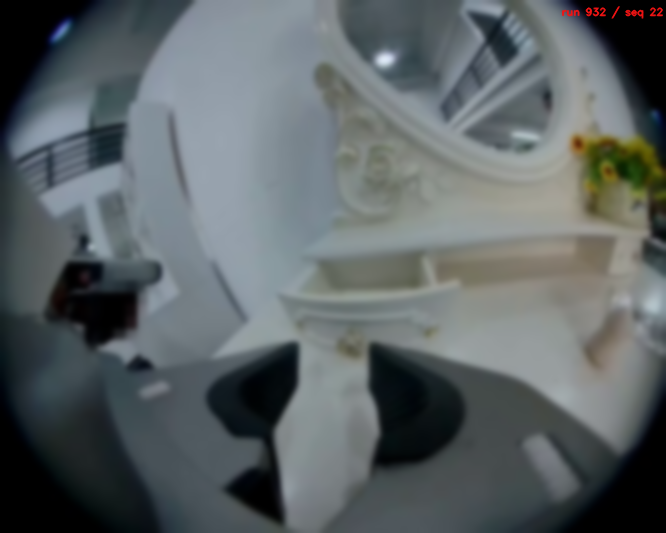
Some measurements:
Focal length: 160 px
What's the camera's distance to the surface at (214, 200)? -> 0.57 m
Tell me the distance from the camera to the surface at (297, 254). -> 0.49 m
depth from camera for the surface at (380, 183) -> 0.24 m
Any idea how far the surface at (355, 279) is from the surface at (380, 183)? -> 0.16 m
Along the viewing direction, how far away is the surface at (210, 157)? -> 0.47 m
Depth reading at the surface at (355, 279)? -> 0.22 m
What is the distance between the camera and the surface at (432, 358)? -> 0.06 m
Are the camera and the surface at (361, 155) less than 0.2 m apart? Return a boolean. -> false
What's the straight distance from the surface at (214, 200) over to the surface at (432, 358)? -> 0.84 m
